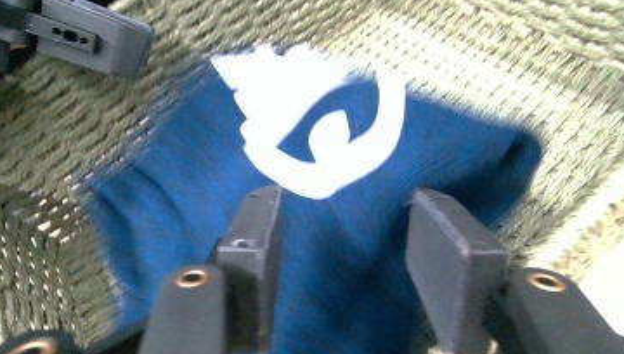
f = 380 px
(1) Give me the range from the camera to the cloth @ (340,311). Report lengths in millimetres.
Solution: 158 millimetres.
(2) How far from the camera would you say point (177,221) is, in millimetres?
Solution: Maybe 207 millimetres.
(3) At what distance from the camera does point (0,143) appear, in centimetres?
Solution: About 23 centimetres.
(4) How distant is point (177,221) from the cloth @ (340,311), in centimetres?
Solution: roughly 10 centimetres
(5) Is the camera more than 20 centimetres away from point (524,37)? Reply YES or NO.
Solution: YES
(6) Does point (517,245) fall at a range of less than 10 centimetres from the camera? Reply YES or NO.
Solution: NO
